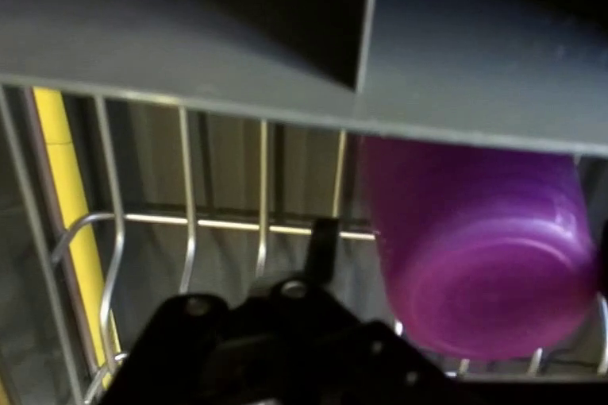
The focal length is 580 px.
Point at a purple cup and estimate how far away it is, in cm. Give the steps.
Pixel: (477, 210)
Opposite edges: (378, 245), (596, 258)
Size in pixels = sqrt((596 - 378)**2 + (258 - 245)**2) = 218 px
True size ~ 5.5 cm
Distance = focal length * true size / size in pixels = 580 * 5.5 / 218 = 14.6 cm
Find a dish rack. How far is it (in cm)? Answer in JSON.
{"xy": [240, 43], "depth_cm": 11.5}
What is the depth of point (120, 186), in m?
0.24
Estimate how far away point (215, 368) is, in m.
0.11
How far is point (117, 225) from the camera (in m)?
0.25
